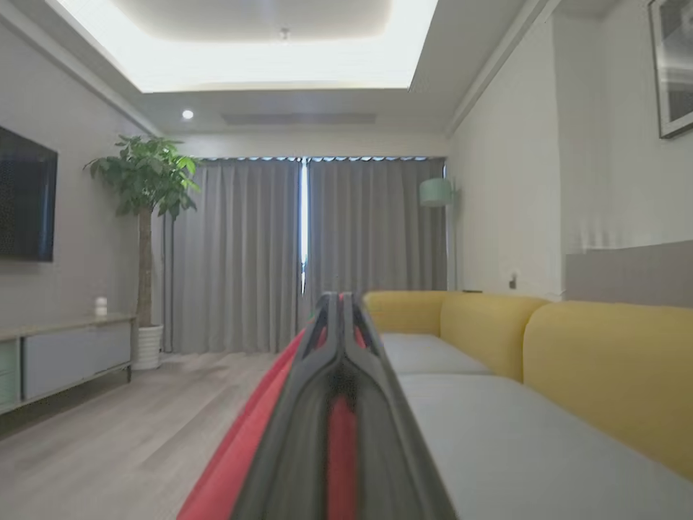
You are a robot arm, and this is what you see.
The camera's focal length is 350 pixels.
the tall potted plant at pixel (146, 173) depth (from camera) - 272.4 centimetres
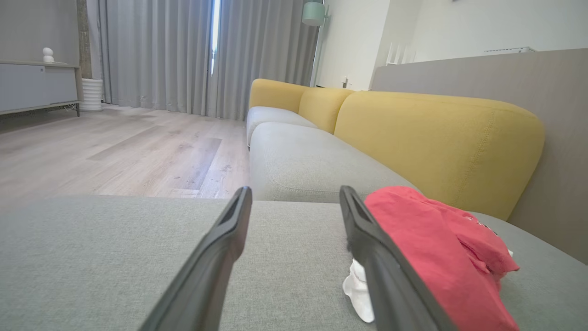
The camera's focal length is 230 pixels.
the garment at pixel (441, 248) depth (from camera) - 22.6 centimetres
